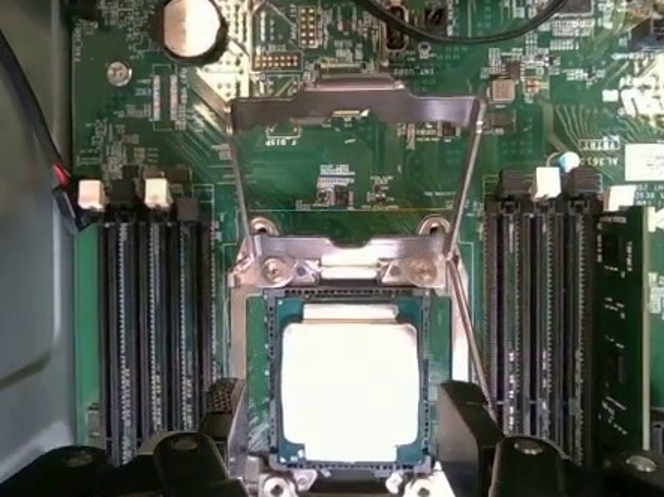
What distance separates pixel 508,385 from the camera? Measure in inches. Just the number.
7.6
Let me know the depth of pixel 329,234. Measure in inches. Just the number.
7.5
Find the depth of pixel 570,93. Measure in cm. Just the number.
18.9
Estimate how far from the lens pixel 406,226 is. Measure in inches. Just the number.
7.5
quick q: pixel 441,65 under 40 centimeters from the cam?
Yes
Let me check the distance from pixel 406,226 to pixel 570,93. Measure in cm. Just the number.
6.7
